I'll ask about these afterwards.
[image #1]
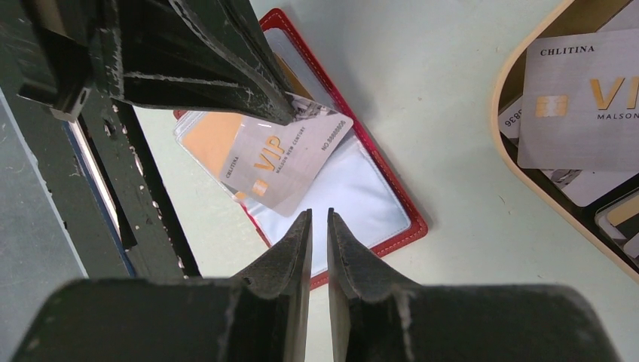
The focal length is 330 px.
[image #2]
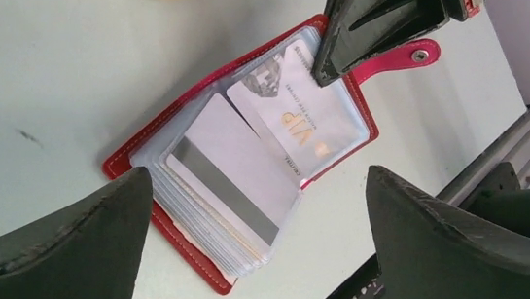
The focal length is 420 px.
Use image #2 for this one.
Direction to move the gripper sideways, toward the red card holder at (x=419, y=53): right.
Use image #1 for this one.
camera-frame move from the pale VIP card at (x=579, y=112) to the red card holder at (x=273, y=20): 13.3 centimeters to the left, 6.6 centimeters up and 5.8 centimeters forward
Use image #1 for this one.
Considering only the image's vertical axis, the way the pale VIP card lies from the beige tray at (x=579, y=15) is down.
